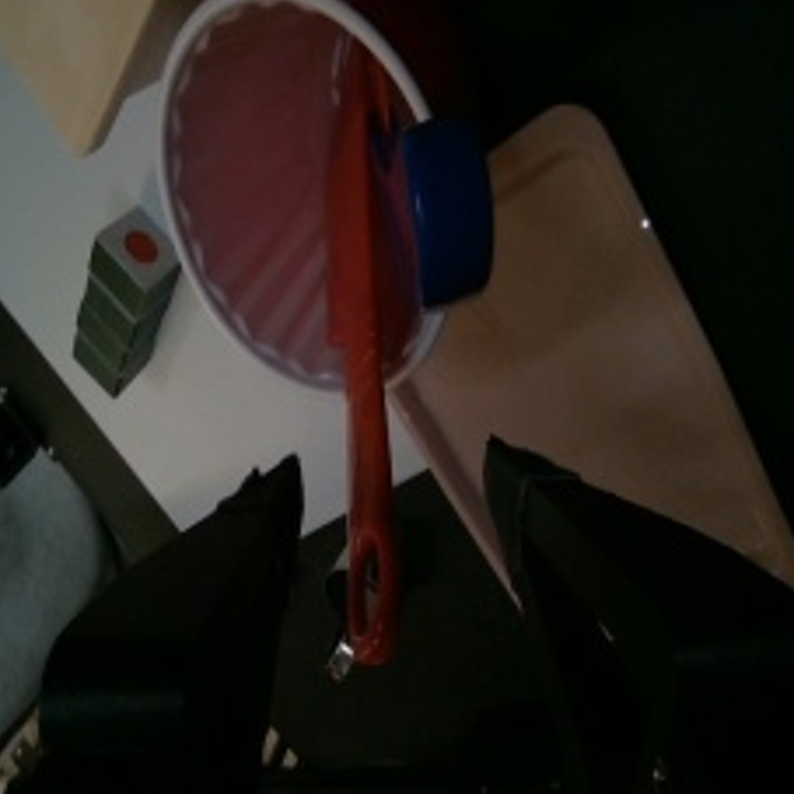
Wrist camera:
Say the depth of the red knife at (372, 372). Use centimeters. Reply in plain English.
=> The red knife at (372, 372) lies at roughly 15.7 centimeters from the camera.
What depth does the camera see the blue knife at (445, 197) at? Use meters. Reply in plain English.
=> In this image, the depth of the blue knife at (445, 197) is roughly 0.095 meters.
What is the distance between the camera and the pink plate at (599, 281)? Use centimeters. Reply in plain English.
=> Relative to the camera, the pink plate at (599, 281) sits at a depth of 25.1 centimeters.
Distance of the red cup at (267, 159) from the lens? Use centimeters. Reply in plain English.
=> The camera sees the red cup at (267, 159) at a depth of 21.8 centimeters.
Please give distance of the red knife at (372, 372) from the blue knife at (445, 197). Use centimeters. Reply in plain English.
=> The red knife at (372, 372) and the blue knife at (445, 197) are 6.6 centimeters apart.
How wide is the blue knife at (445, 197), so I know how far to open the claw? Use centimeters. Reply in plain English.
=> The blue knife at (445, 197) measures 1.5 centimeters across.
